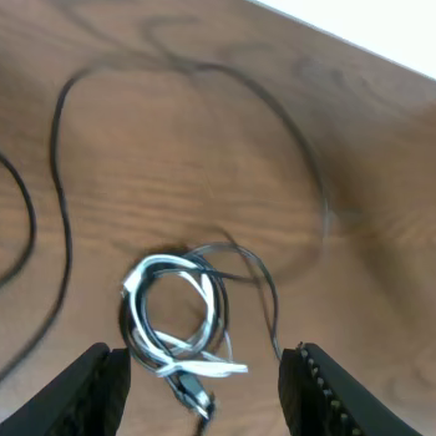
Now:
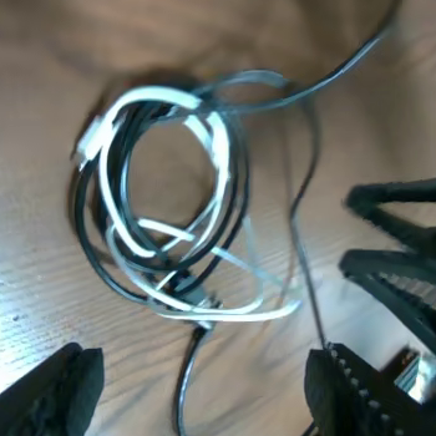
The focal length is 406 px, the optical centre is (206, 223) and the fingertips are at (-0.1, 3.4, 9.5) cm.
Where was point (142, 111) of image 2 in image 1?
[154, 267]
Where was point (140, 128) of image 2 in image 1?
[153, 276]
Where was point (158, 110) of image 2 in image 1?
[165, 266]
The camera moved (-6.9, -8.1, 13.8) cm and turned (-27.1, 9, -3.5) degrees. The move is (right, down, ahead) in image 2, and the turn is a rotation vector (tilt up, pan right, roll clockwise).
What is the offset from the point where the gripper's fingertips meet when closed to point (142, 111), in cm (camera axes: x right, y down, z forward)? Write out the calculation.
Same point in image 1: (154, 267)
Lens distortion: small
With the camera's turn undone = (154, 267) rotated by (27.1, -9, 3.5) degrees = (84, 60)
Shift in x = 84 - 142 = -58 px
Pixels from centre = 84 - 206 = -122 px
Depth = (focal length × move right - pixels from centre × move ahead) / shift = (406 × (-6.9) - (-122) × 13.8) / (-58) = (-2801.4 - (-1683.6)) / (-58) = -1117.8 / (-58) = 19.3 cm
Right of the camera = (x - centre x) × depth / focal length = (142 - 206) × 19.3 / 406 = -3.0 cm
Down from the camera = (y - centre y) × depth / focal length = (111 - 223) × 19.3 / 406 = -5.3 cm
Offset = (right, down, depth) - fingertips = (-3.0, -5.3, 19.3) - (-0.1, 3.4, 9.5) = (-2.9, -8.7, 9.8) cm
Between the fingers? no
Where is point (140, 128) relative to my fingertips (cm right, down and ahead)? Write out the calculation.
Same point in image 1: (153, 276)
Lens distortion: small
With the camera's turn undone = (153, 276) rotated by (27.1, -9, 3.5) degrees = (83, 70)
Shift in y = 70 - 128 = -58 px
Pixels from centre = 70 - 223 = -153 px
Depth = (focal length × move down - pixels from centre × move ahead) / shift = (406 × (-8.1) - (-153) × 13.8) / (-58) = (-3288.6 - (-2111.4)) / (-58) = -1177.2 / (-58) = 20.3 cm
Right of the camera = (x - centre x) × depth / focal length = (140 - 206) × 20.3 / 406 = -3.3 cm
Down from the camera = (y - centre y) × depth / focal length = (128 - 223) × 20.3 / 406 = -4.8 cm
Offset = (right, down, depth) - fingertips = (-3.3, -4.8, 20.3) - (-0.1, 3.4, 9.5) = (-3.2, -8.2, 10.8) cm
Between the fingers? no
